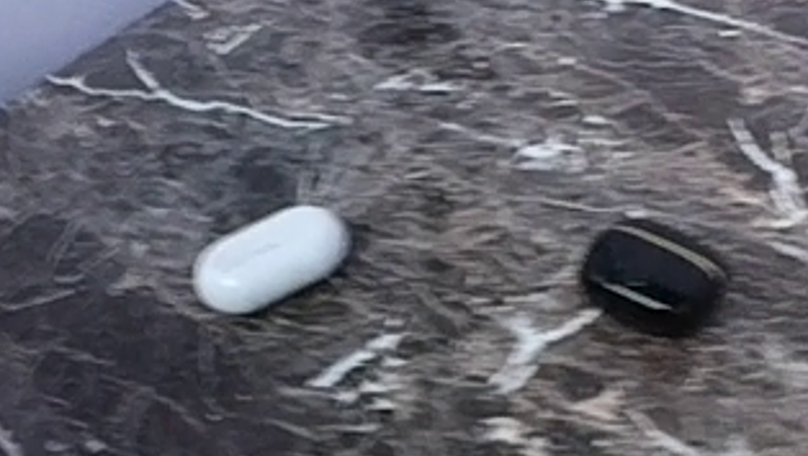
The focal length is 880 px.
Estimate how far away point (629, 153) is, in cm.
39.7
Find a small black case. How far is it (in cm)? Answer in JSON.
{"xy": [647, 271], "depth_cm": 31.6}
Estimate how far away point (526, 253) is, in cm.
36.5
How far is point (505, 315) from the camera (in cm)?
34.5
